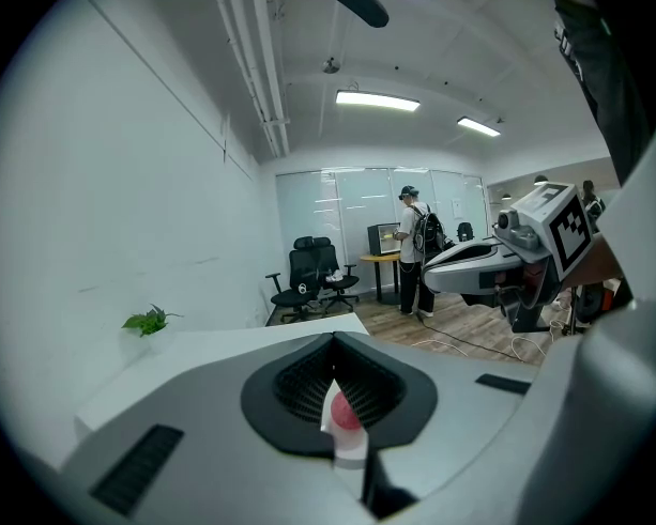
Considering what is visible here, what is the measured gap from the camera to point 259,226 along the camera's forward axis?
236.4cm

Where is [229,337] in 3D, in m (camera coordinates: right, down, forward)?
(-0.422, 0.326, 0.601)

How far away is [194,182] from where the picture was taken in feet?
2.805

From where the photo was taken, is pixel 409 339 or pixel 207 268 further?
pixel 409 339

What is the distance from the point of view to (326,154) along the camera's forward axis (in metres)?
2.630

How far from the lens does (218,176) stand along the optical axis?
119.0 centimetres

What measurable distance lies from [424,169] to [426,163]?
0.618 ft

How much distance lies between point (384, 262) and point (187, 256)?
2.906 meters

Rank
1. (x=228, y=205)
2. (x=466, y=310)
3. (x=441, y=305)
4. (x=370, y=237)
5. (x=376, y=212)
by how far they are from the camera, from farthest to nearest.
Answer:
(x=376, y=212), (x=370, y=237), (x=441, y=305), (x=466, y=310), (x=228, y=205)

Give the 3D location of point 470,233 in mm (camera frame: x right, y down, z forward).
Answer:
(2850, -552, 2571)

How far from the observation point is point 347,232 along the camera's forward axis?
291.8 cm

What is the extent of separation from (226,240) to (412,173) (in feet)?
11.655

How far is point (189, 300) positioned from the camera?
78.4 centimetres

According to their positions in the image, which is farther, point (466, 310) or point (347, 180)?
point (347, 180)

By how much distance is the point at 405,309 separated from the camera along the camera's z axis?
77.69 inches

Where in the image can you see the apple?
(347,412)

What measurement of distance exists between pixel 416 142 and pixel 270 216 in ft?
11.559

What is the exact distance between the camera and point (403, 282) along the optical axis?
6.273 feet
